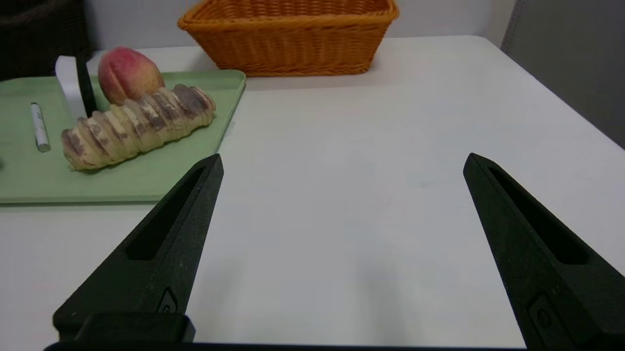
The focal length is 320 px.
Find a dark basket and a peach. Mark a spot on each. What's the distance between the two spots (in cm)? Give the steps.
Dark basket: at (42, 23), depth ~ 44.7 cm
Peach: at (129, 73), depth ~ 36.3 cm
Difference in the image plane ~ 19.9 cm
Depth difference = 44.7 - 36.3 = 8.4 cm
Straight-line distance = sqrt(difference in the image plane**2 + depth difference**2) = sqrt(19.9**2 + 8.4**2) = 21.6 cm
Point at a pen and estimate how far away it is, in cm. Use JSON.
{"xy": [37, 117], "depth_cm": 38.9}
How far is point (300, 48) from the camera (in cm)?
43.0
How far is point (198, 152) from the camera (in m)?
0.328
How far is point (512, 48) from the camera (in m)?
0.661
